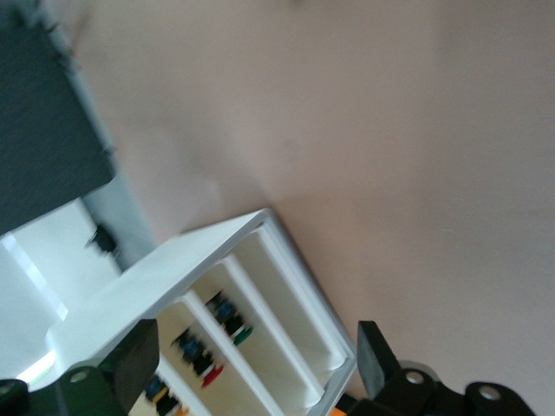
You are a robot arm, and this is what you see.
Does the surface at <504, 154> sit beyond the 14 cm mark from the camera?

yes

